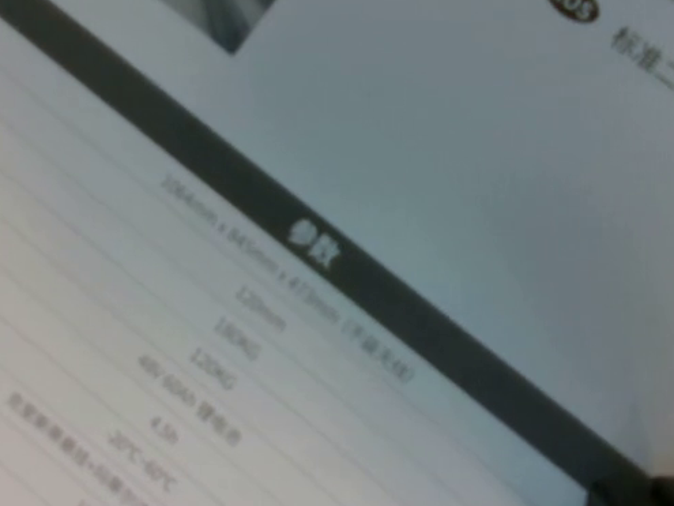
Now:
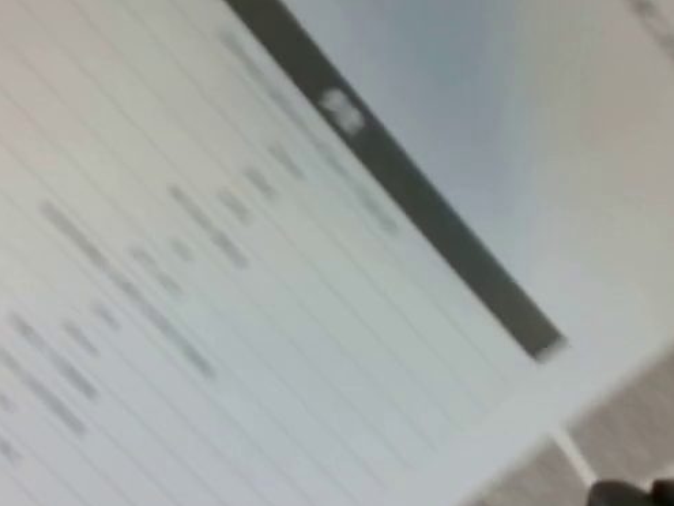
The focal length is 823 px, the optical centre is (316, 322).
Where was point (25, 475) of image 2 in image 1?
out of view
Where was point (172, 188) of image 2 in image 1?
[143, 362]
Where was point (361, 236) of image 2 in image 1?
[364, 382]
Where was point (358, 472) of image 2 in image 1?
out of view
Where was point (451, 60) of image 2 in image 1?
[430, 160]
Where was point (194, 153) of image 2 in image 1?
[161, 319]
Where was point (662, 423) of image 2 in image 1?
out of view
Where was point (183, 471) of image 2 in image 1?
out of view
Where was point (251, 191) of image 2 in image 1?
[228, 350]
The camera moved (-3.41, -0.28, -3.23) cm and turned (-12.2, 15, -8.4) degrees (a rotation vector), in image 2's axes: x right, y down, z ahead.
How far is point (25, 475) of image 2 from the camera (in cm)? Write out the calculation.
Same point in image 1: out of view, so can't triangulate
Estimated depth ≈ 16.6 cm
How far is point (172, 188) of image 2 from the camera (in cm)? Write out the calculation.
Same point in image 1: (143, 362)
Lens distortion: small
With the camera's turn undone = (143, 362) rotated by (12.2, -15, 8.4) degrees = (-97, 134)
Shift in x = -97 - 172 = -269 px
Pixels from centre = -97 - 316 = -413 px
Depth = (focal length * move right - pixels from centre * move ahead) / shift = (823 * (-3.41) - (-413) * (-3.23)) / (-269) = (-2806.43 - 1333.99) / (-269) = -4140.42 / (-269) = 15.4 cm
